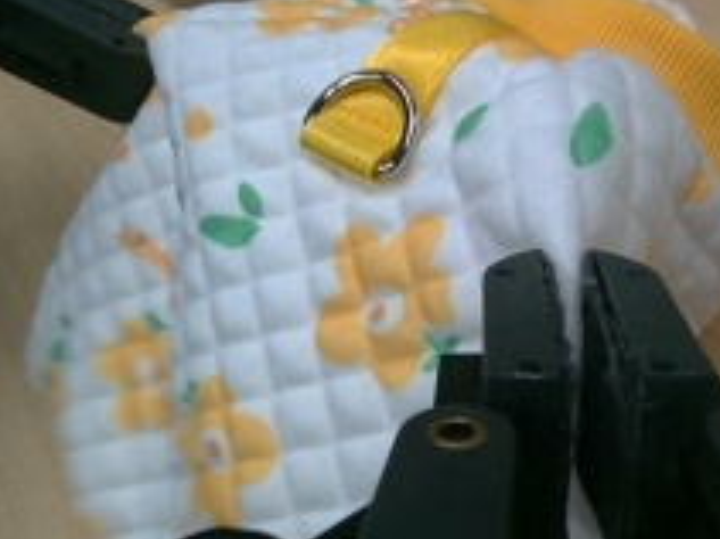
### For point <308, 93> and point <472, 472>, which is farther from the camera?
point <308, 93>

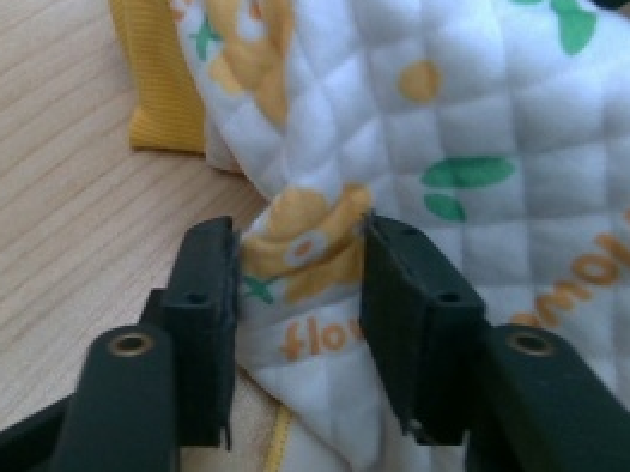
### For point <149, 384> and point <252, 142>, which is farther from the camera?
point <252, 142>

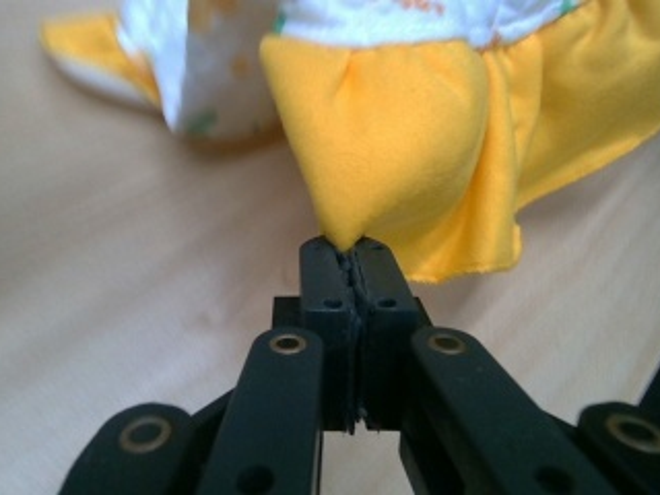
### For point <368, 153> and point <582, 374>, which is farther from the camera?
point <582, 374>

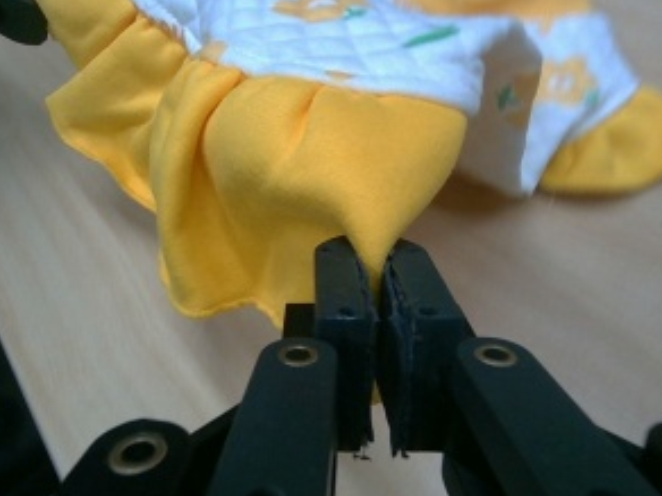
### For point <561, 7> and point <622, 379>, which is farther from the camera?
point <561, 7>

